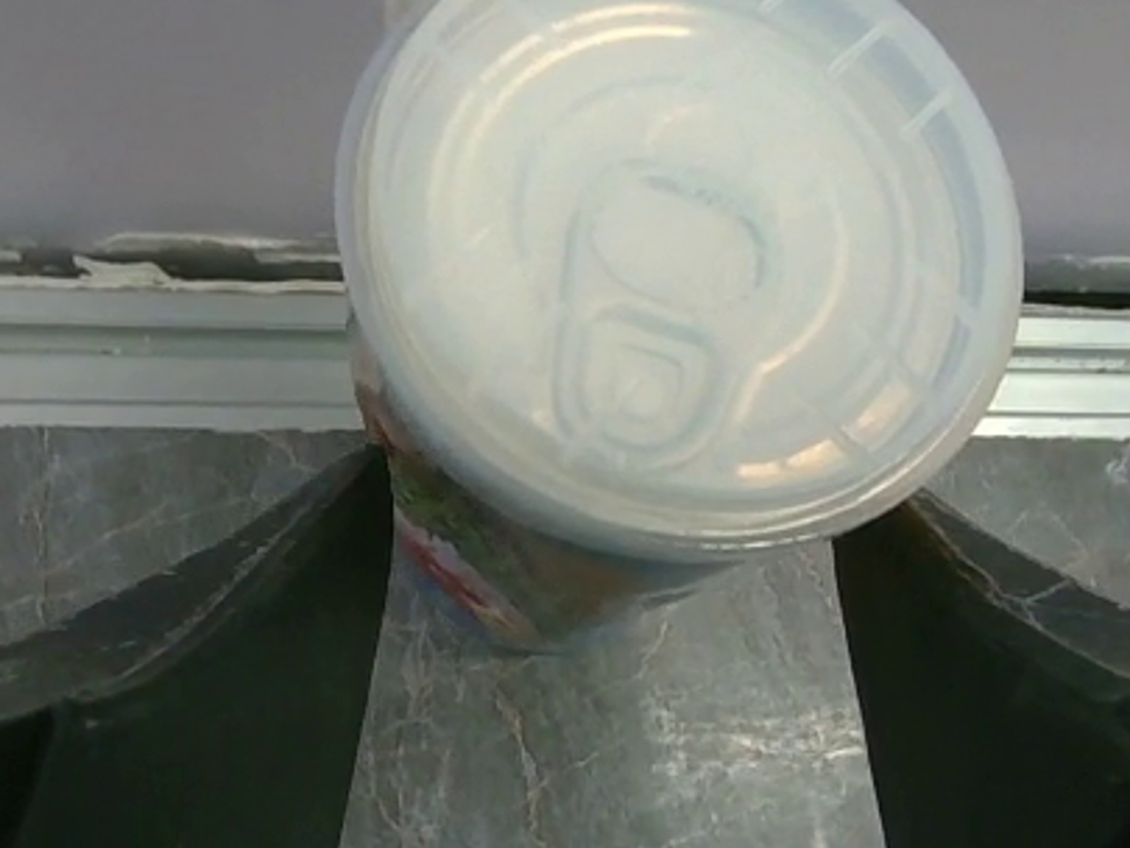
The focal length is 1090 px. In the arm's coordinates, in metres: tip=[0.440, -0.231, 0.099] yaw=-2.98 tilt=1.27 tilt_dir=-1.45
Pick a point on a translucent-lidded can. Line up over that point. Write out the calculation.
Translucent-lidded can: pixel (682, 221)
Where the gripper would land: (608, 489)
Offset right in the picture ~ -0.002 m
Offset up in the picture ~ 0.006 m
Picture right, in the arm's axes = (cos(yaw), sin(yaw)) = (cos(-2.98), sin(-2.98)) = (-0.987, -0.161)
Picture up, in the arm's axes = (-sin(yaw), cos(yaw)) = (0.161, -0.987)
Move = offset right * picture right + offset up * picture up = -0.002 * (-0.987, -0.161) + 0.006 * (0.161, -0.987) = (0.003, -0.006) m
Goal = tip + move = (0.440, -0.231) + (0.003, -0.006) = (0.443, -0.237) m
Distance to move = sqrt(0.003**2 + (-0.006)**2) = 0.007 m
Lined up before the move (within 0.02 m)? 0.007 < 0.02, so yes
